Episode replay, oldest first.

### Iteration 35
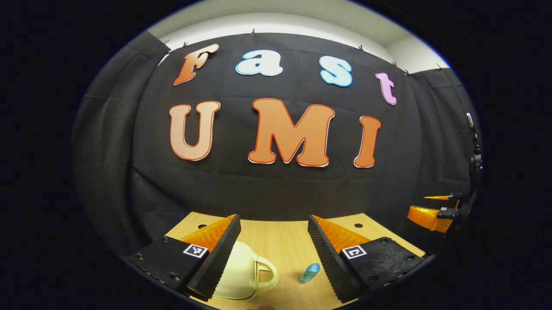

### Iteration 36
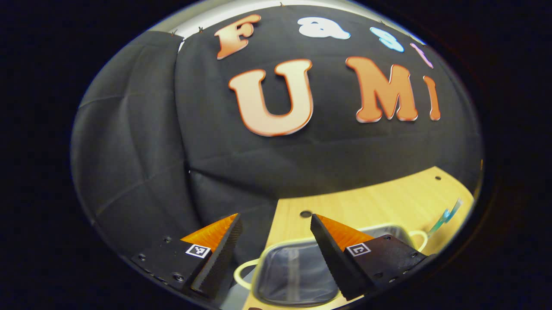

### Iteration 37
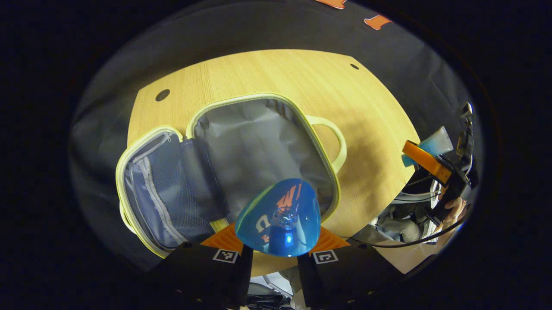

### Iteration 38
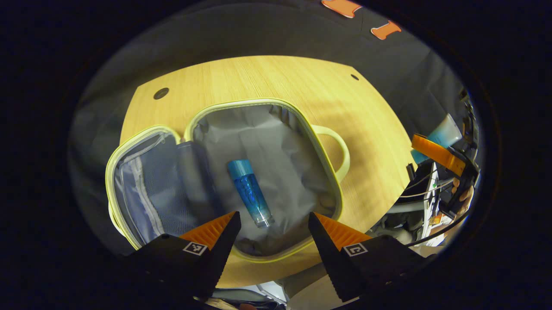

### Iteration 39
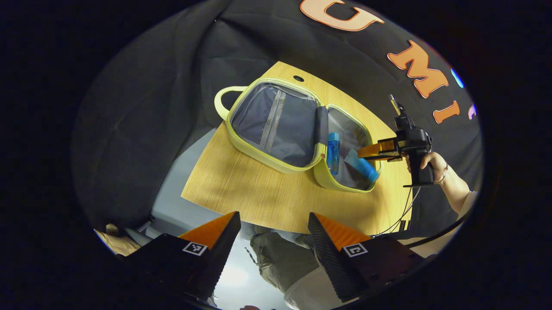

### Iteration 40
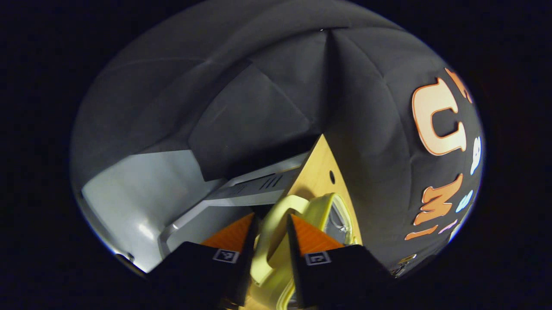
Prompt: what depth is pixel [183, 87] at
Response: about 28.4 centimeters

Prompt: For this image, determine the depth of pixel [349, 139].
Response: about 51.0 centimeters

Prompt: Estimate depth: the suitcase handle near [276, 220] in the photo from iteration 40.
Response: about 13.8 centimeters

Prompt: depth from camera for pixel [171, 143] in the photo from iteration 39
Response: about 70.3 centimeters

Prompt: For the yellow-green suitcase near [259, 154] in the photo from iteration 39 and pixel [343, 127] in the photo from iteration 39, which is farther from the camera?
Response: pixel [343, 127] in the photo from iteration 39

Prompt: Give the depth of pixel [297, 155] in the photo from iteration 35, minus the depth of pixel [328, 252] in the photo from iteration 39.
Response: 54.6 centimeters

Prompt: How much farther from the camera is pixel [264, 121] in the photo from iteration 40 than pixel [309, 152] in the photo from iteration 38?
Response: 30.5 centimeters

